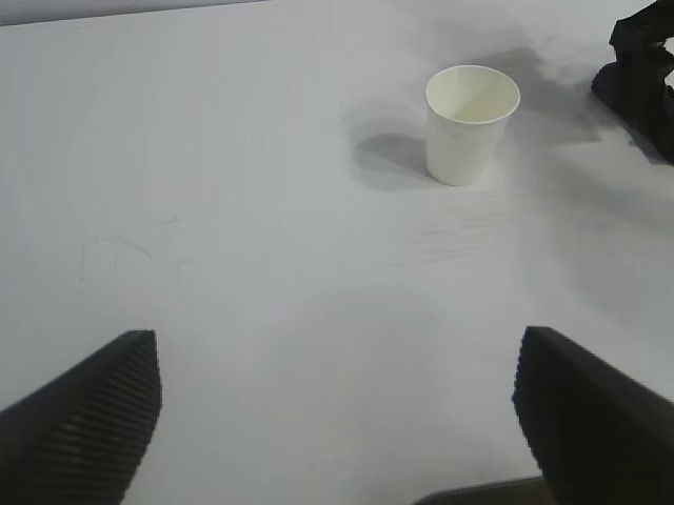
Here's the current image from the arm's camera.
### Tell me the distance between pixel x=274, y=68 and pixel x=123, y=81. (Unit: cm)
16.5

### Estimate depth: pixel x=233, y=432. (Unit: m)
0.369

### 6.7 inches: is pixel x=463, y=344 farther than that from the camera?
yes

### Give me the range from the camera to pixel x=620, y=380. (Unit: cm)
9.5

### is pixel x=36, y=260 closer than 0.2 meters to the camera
no

